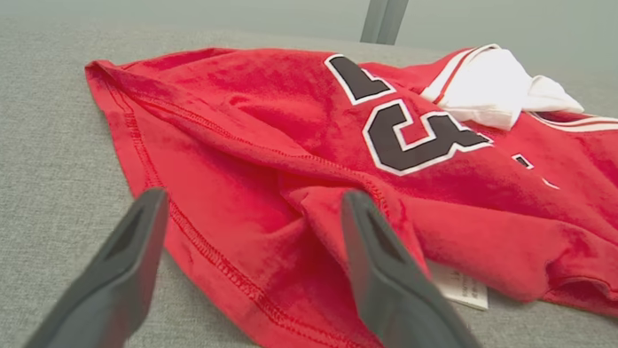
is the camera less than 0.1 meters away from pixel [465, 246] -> no
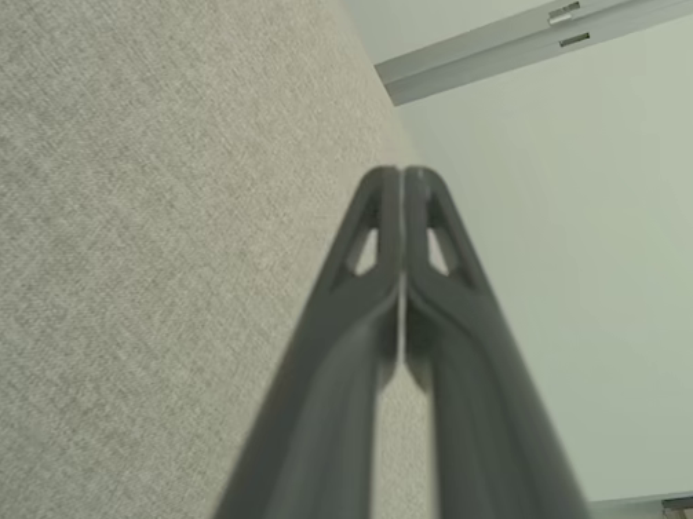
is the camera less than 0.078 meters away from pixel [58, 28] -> no
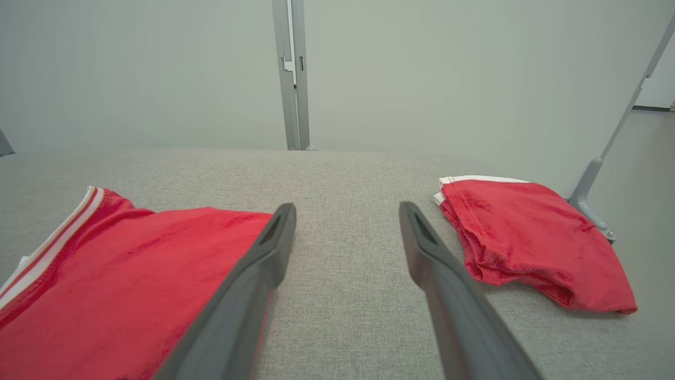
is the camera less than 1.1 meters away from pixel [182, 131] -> yes
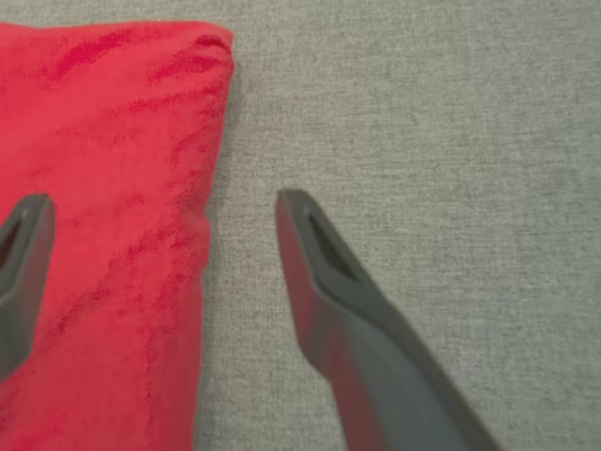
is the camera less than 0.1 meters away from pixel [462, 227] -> no
